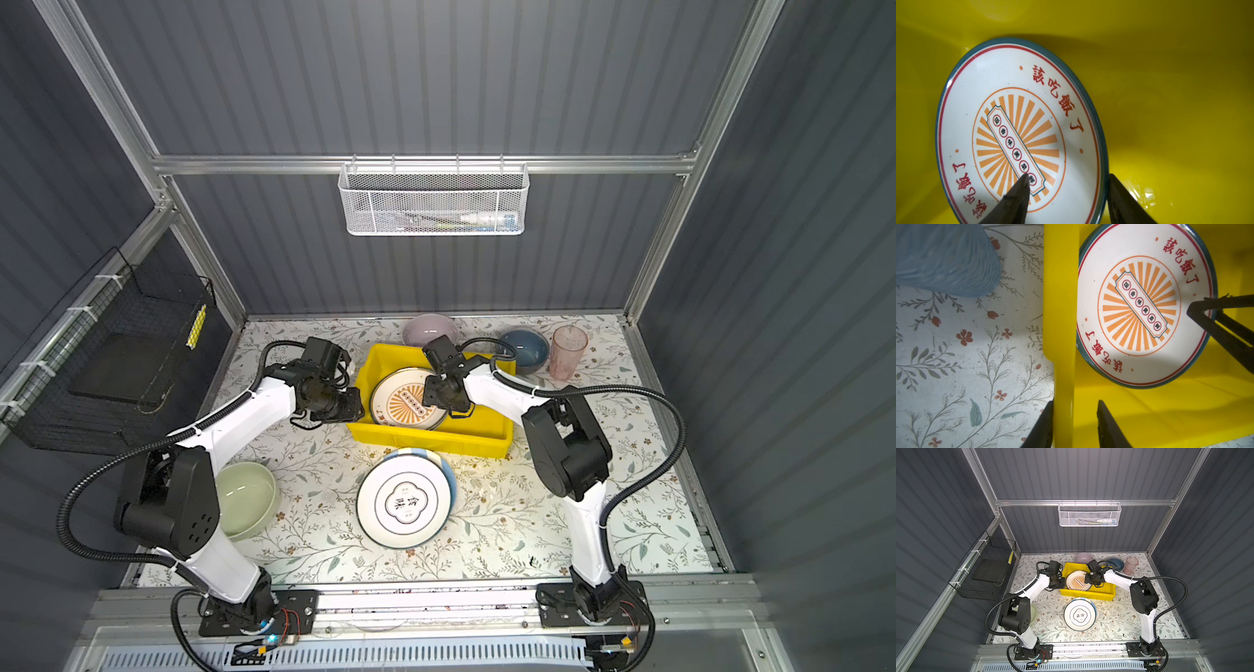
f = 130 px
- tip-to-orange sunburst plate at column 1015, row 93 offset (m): 0.051 left, then 0.044 up, then 0.059 forward
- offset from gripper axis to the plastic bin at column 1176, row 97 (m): 0.092 right, then 0.049 up
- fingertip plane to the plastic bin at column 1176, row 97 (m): 0.035
